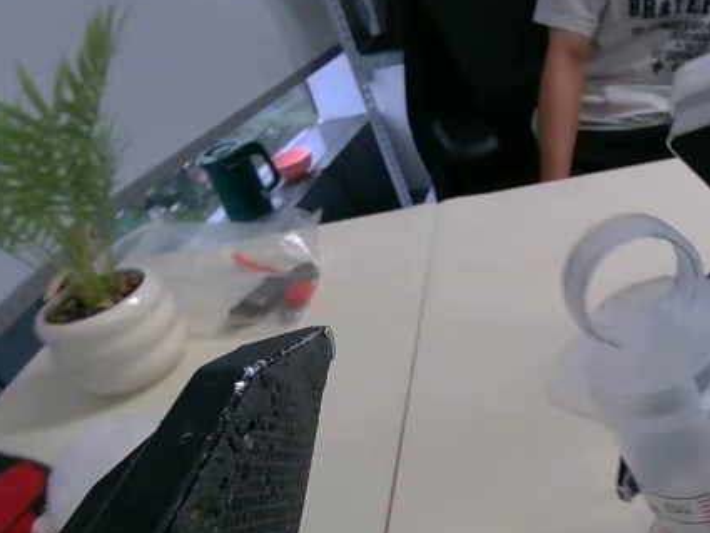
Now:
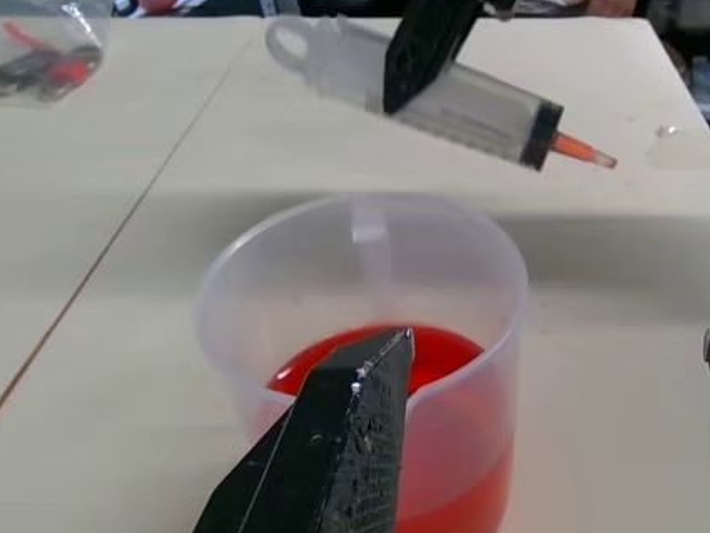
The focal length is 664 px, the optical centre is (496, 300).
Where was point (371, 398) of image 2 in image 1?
on the gripper
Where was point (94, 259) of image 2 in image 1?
[391, 491]
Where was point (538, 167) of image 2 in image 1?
out of view
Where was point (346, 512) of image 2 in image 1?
on the gripper
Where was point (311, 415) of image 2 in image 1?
on the gripper
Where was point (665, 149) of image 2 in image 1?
out of view
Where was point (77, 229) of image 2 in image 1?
[365, 460]
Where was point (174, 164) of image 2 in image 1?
[422, 376]
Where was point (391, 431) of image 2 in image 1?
on the gripper
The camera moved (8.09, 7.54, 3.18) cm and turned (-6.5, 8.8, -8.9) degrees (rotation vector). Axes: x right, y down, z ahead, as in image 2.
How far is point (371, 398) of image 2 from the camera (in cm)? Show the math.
Same point in image 1: it moves with the camera, so can't triangulate
Estimated depth: about 7.9 cm
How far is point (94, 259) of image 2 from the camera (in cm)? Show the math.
Same point in image 1: (391, 491)
Lens distortion: small
Without the rotation = (391, 491) rotated by (6.5, -8.8, 8.9) degrees = (264, 391)
Shift in x = 264 - 94 = 170 px
Pixels from centre = 264 - 496 = -232 px
Depth = (focal length * move right - pixels from centre * move ahead) / shift = (664 * 8.09 - (-232) * 3.18) / 170 = (5371.76 - (-737.76)) / 170 = 6109.52 / 170 = 35.9 cm
